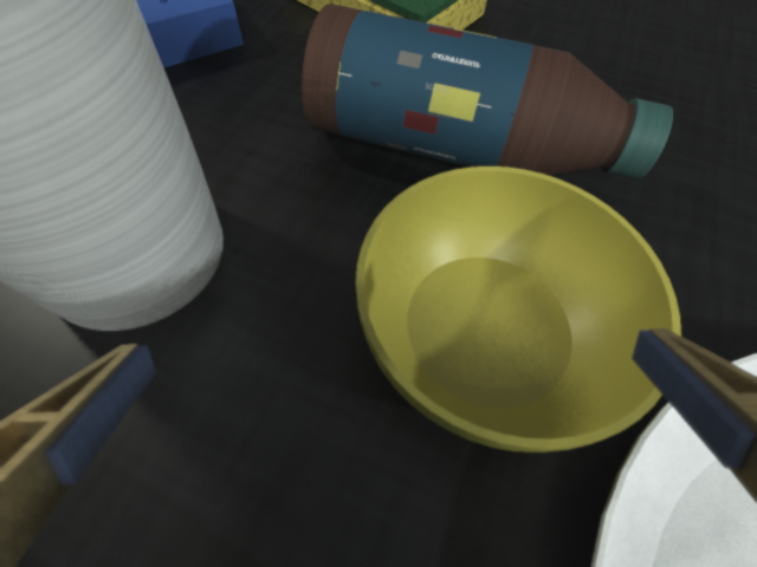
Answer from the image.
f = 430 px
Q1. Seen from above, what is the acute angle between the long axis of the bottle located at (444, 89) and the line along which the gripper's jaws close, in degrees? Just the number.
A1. 19

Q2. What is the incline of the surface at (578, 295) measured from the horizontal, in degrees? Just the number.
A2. 46

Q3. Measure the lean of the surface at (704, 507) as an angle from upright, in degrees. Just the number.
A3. 90

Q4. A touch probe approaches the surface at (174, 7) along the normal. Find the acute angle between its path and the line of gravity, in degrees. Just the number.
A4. 0

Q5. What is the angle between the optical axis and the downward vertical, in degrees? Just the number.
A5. 31

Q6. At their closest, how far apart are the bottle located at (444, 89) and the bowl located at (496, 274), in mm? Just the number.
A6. 17

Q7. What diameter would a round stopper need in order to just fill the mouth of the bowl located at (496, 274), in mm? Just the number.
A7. 92

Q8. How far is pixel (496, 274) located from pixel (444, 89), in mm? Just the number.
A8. 74

